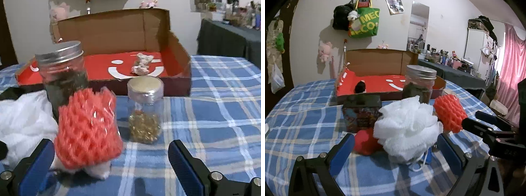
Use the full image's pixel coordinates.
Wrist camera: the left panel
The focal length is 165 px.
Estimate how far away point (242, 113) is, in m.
0.21
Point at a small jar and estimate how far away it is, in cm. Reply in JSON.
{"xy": [145, 111], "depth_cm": 17.6}
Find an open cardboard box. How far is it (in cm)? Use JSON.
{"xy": [175, 60], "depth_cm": 35.0}
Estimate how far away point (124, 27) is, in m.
0.47
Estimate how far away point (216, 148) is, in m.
0.17
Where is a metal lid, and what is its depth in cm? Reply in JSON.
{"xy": [61, 54], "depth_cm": 16.0}
